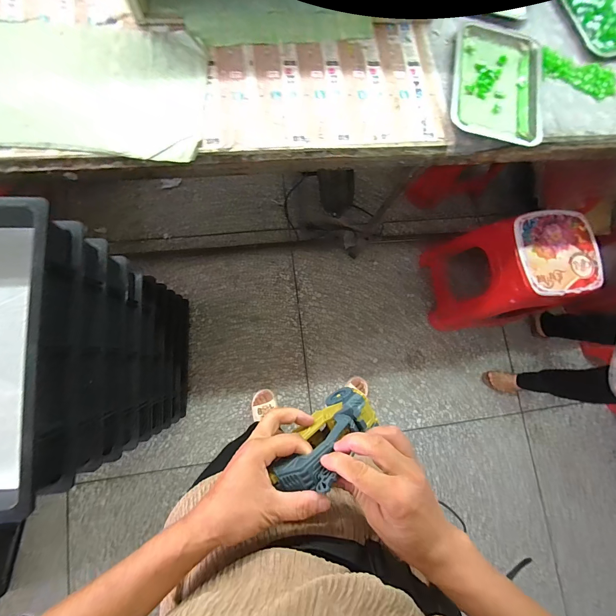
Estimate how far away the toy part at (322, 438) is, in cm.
34.4
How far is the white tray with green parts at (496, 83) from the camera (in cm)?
66.3
